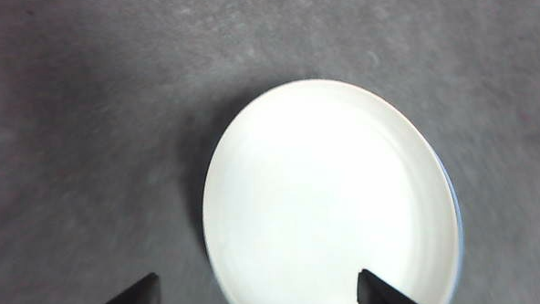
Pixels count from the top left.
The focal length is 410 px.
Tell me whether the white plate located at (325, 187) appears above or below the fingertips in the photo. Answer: above
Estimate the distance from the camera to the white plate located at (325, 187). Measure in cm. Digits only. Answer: 32.1
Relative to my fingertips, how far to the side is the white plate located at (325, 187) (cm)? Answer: right: 4.9
